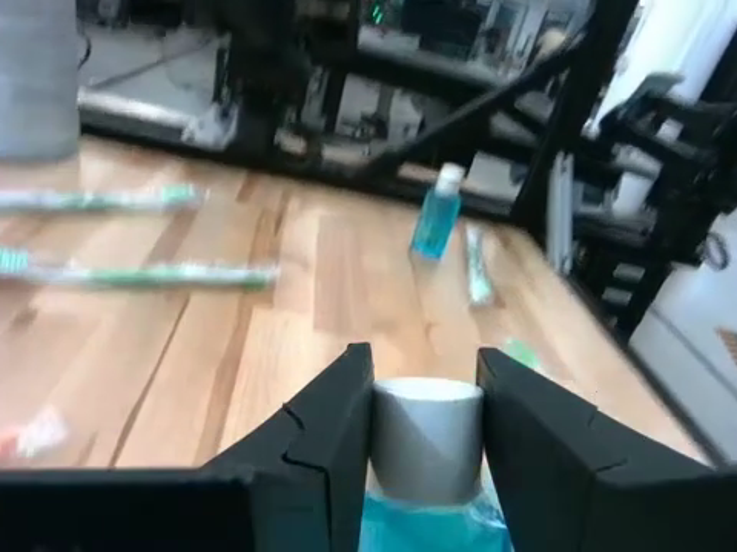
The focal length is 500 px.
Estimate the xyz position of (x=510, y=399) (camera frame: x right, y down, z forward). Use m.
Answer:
(0.024, 0.021, 0.083)

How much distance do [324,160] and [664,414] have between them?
455 mm

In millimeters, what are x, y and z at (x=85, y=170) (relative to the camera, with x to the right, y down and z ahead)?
(-275, -102, 487)

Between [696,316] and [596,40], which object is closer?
[596,40]

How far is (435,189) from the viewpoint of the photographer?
482mm

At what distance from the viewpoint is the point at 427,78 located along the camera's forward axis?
917 mm

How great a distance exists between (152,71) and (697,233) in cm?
453.1

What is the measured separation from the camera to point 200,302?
1.139 ft

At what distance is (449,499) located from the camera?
0.288ft

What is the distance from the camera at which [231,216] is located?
480 mm

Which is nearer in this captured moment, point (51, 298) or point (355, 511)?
point (355, 511)

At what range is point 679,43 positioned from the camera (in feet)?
11.233

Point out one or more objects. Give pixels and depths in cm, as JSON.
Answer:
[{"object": "white cap", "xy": [424, 437], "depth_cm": 8.9}]

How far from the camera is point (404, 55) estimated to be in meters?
0.906

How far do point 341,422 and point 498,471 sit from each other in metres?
0.036

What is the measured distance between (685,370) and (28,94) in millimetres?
2430

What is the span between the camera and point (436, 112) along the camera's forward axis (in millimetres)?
971

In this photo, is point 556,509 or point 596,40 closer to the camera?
point 556,509
